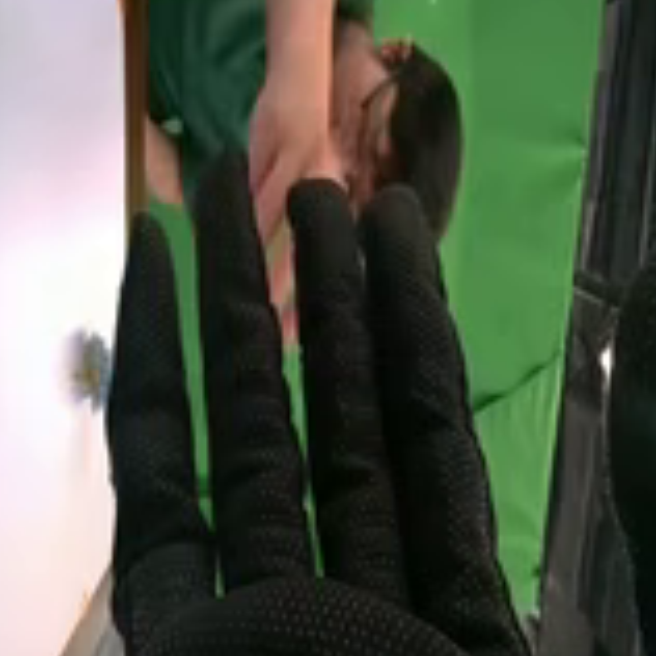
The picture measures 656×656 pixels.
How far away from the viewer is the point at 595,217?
326.8cm

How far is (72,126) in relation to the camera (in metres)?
0.358

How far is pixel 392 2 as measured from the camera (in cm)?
140.5

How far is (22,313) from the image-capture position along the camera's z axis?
0.977ft

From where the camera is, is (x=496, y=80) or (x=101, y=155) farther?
(x=496, y=80)

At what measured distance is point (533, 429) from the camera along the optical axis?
5.386 feet

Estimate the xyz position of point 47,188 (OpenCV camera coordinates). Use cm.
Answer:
(-19.5, -5.4, 32.4)

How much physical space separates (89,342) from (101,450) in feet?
0.247

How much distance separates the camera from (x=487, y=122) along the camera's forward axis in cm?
159.8

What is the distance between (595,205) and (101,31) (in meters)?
3.525

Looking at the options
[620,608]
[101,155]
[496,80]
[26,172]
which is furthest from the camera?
[620,608]

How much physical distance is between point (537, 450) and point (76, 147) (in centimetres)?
161.4

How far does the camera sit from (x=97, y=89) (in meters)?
0.400

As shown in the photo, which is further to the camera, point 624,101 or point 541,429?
point 624,101

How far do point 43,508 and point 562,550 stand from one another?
3480 mm

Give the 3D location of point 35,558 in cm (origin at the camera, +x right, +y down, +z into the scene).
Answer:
(-20.3, 9.0, 31.6)

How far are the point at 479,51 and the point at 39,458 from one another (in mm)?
1511

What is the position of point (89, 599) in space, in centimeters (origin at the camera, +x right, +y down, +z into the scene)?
(-21.0, 13.5, 40.1)

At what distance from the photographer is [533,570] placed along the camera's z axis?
165.0 cm

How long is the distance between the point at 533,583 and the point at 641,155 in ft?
7.714

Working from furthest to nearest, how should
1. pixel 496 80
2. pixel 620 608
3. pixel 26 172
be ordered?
pixel 620 608, pixel 496 80, pixel 26 172

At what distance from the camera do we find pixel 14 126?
284 millimetres
